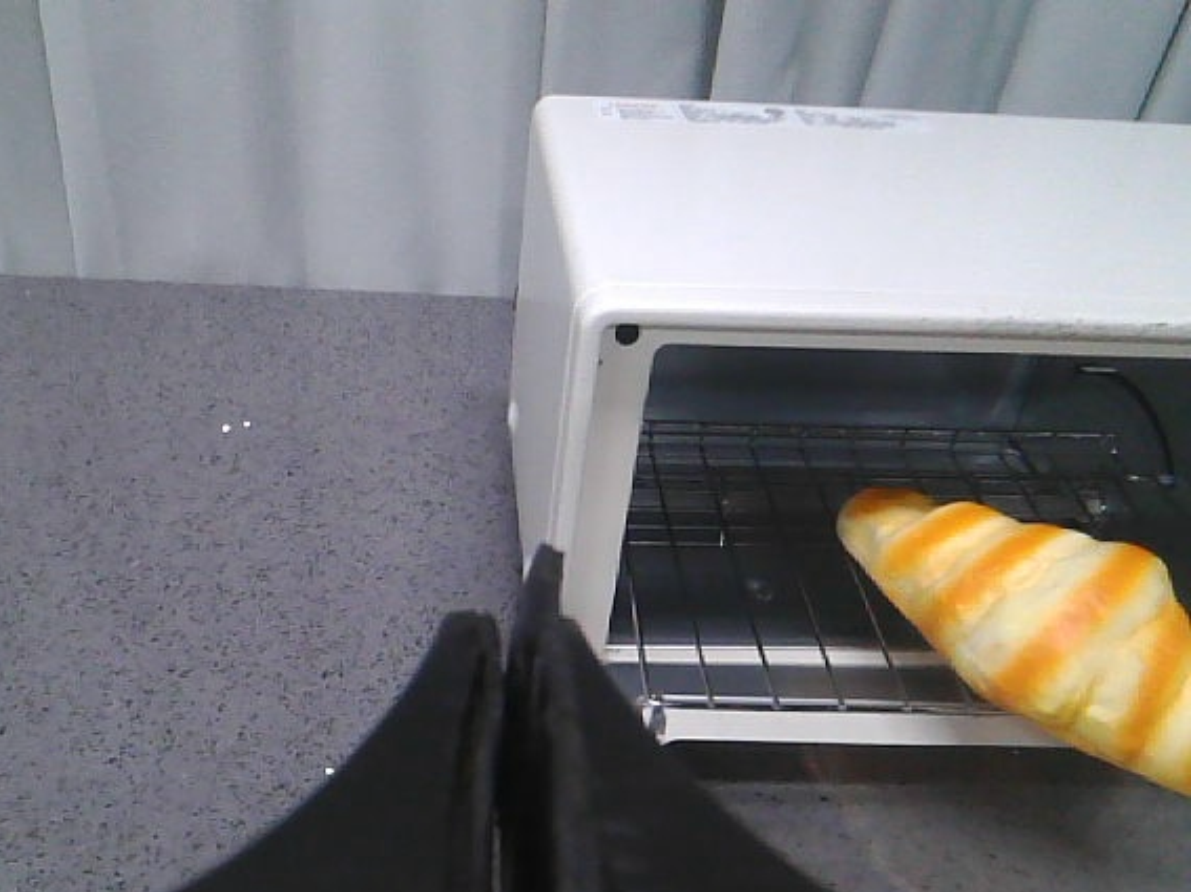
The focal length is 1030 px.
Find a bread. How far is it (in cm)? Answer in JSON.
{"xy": [1061, 624], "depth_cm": 33.7}
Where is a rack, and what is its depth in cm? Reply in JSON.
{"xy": [694, 634], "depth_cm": 43.3}
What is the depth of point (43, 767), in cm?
40.2
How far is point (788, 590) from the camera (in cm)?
46.6
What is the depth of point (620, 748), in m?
0.087
